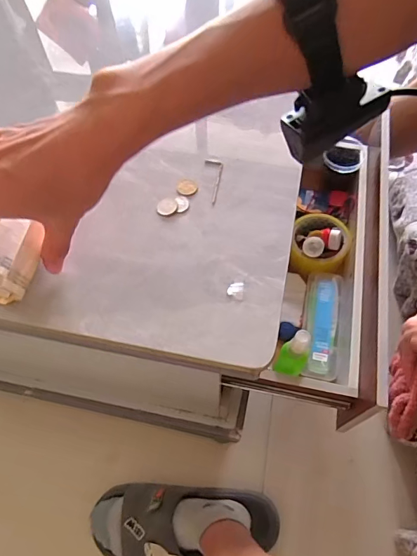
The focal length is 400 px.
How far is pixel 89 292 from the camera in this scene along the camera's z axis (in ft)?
1.123

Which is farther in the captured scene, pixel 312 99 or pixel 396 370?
pixel 396 370

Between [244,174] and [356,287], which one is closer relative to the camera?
[244,174]

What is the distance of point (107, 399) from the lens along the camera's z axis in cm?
63.9

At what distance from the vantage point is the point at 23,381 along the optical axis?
663mm

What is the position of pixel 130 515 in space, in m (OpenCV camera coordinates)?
(-0.118, 0.363, 0.601)

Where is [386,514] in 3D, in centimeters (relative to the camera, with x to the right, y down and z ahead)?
(29.1, 38.8, 64.2)

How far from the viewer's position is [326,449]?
27.61 inches

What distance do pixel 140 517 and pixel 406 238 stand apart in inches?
26.42

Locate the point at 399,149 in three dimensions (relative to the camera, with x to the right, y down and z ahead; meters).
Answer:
(0.337, -0.226, 0.719)

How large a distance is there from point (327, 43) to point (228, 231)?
0.167m

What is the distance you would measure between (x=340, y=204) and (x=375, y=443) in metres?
0.412

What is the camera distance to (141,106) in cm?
25.5

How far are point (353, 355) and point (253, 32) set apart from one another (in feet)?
1.302

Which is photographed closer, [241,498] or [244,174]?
[244,174]

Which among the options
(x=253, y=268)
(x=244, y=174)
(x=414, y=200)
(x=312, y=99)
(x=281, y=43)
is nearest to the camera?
(x=281, y=43)

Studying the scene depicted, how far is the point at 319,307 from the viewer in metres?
0.579

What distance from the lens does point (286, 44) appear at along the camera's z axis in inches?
9.39

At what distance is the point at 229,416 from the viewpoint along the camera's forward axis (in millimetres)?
620

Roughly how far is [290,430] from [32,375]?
0.458m

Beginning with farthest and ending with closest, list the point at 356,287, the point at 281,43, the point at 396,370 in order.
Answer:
the point at 356,287 → the point at 396,370 → the point at 281,43

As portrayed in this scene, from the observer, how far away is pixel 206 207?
1.264 feet
